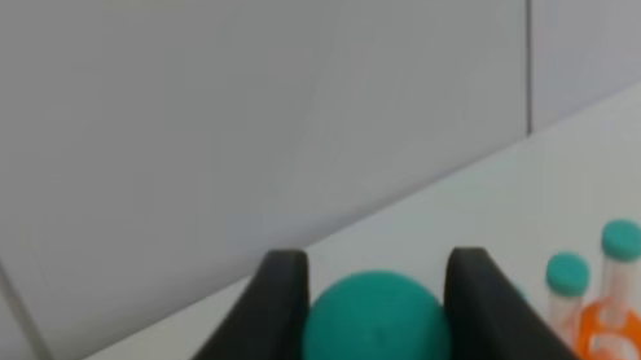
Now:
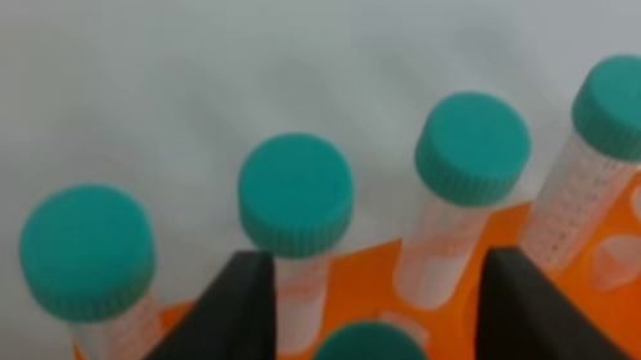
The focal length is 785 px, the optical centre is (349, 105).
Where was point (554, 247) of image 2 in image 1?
hidden
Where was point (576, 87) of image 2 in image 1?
[537, 266]
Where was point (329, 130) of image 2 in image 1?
hidden
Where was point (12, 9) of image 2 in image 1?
[207, 294]
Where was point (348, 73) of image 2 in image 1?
hidden
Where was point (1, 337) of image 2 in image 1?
out of view
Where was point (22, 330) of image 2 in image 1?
out of view
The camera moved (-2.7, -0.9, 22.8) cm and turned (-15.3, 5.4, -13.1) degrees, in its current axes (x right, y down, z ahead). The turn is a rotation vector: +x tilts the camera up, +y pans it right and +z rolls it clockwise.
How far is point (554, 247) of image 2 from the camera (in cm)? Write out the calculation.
Same point in image 1: hidden, so can't triangulate
Depth ≈ 19.0 cm
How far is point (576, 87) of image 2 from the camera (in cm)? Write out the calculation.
Same point in image 1: (537, 266)
Lens distortion: small
Without the rotation = (537, 266) rotated by (15.3, -5.4, 13.1) degrees = (441, 83)
Shift in x = 441 - 576 = -135 px
Pixels from centre = 441 - 349 = 92 px
Depth = (focal length * move right - pixels from centre * move ahead) / shift = (785 * (-2.7) - 92 * 22.8) / (-135) = (-2119.5 - 2097.6) / (-135) = -4217.1 / (-135) = 31.2 cm
